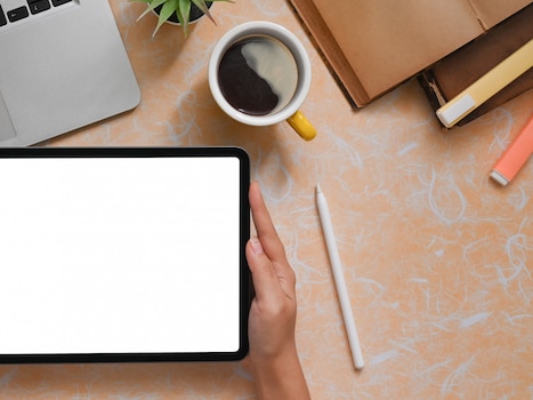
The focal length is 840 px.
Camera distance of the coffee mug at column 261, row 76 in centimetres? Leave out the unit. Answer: 70.5
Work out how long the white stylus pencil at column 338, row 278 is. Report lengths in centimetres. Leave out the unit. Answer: 16.7
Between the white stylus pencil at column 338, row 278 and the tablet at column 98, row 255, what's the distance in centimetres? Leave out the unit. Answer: 21.6
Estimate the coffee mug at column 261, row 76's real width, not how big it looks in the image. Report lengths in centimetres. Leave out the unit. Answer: 8.5
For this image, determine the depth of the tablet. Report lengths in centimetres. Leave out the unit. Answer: 69.9
